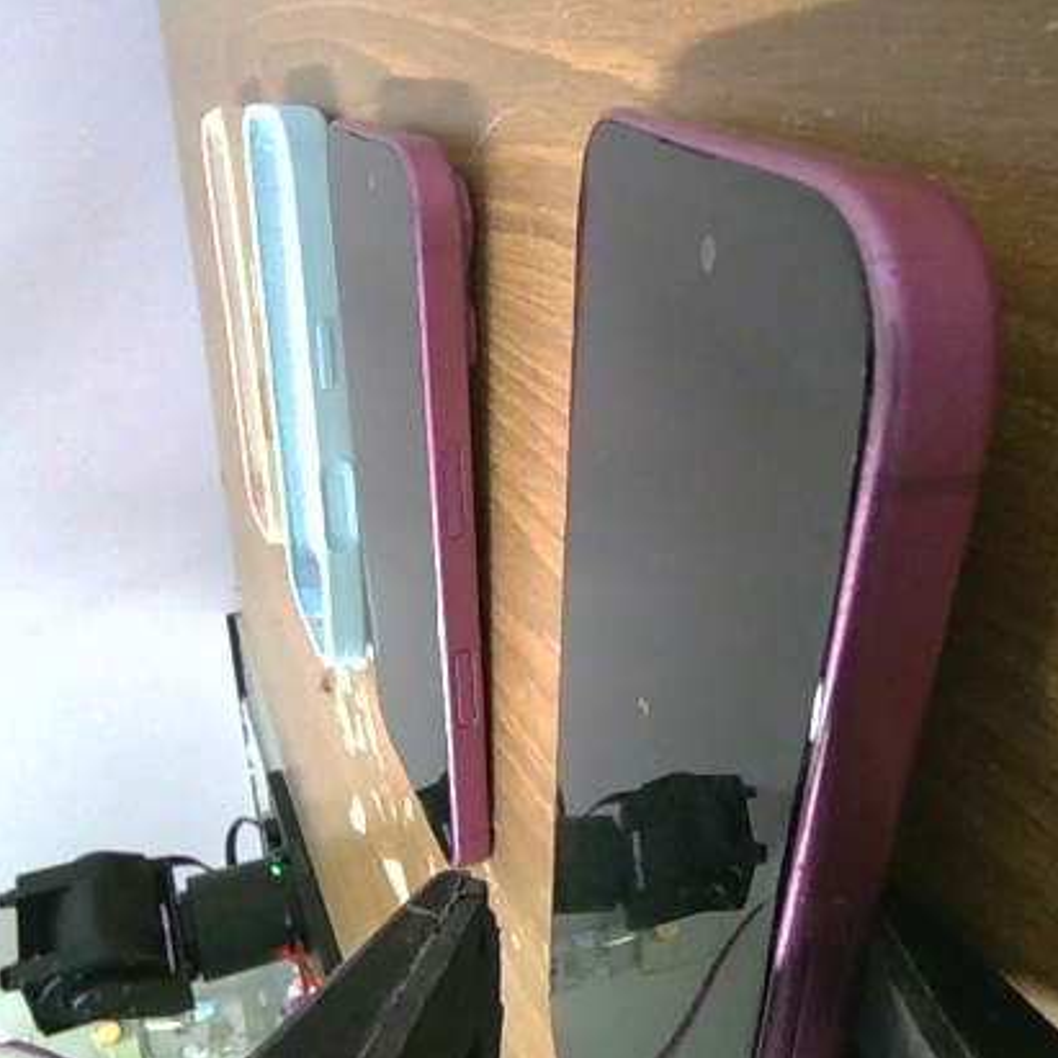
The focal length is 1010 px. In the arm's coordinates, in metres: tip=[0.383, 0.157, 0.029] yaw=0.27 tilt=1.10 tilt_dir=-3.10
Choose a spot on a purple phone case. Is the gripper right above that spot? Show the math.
Purple phone case: pixel (930, 408)
Where the gripper would land: (689, 916)
Offset right in the image ≈ 0.027 m
Offset up in the image ≈ 0.051 m
Image right, in the arm's axes = (cos(yaw), sin(yaw)) = (cos(0.27), sin(0.27)) = (0.964, 0.267)
Image up, in the arm's axes = (-sin(yaw), cos(yaw)) = (-0.267, 0.964)
Move = offset right × image right + offset up × image up = 0.027 × (0.964, 0.267) + 0.051 × (-0.267, 0.964) = (0.012, 0.056) m
Goal = tip + move = (0.383, 0.157) + (0.012, 0.056) = (0.395, 0.213) m
Distance to move = √(0.012² + 0.056²) = 0.057 m
Lined up (within 0.02 m)? 0.057 ≥ 0.02, so no
